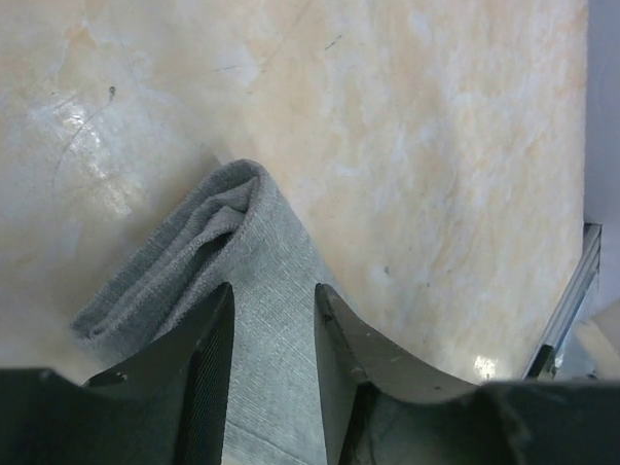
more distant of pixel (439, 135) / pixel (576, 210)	pixel (576, 210)
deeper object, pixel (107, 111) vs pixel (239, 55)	pixel (239, 55)
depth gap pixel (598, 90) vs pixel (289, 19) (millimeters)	357
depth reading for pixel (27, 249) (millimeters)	119
